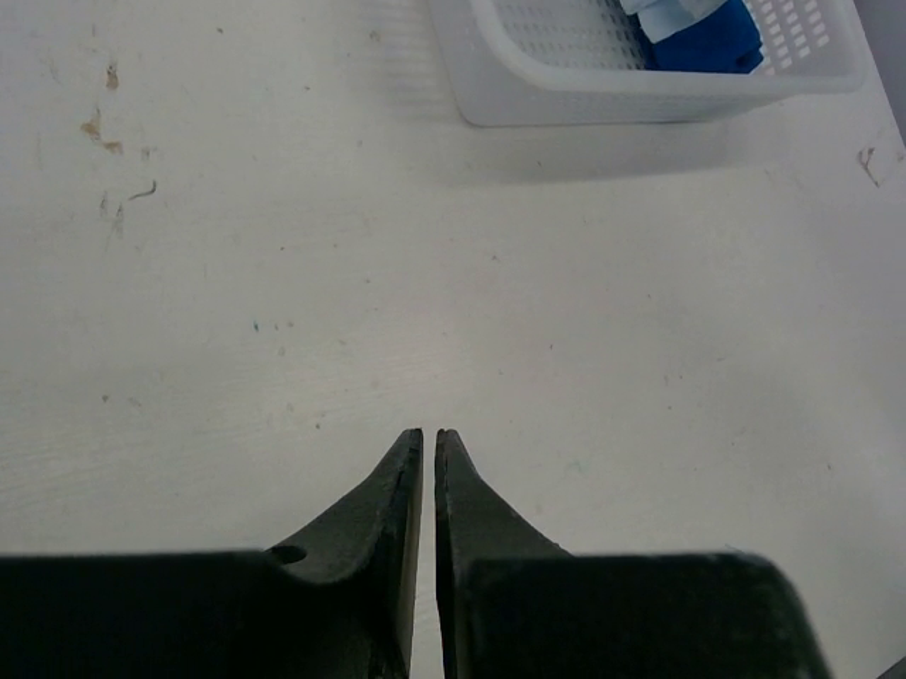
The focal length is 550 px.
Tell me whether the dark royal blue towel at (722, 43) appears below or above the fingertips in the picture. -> Above.
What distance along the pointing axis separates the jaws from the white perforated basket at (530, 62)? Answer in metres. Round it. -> 0.21 m.
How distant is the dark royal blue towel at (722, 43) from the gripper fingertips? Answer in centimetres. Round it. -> 43 cm.
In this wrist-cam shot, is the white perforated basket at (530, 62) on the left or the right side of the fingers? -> Right.
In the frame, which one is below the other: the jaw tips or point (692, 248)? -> The jaw tips.
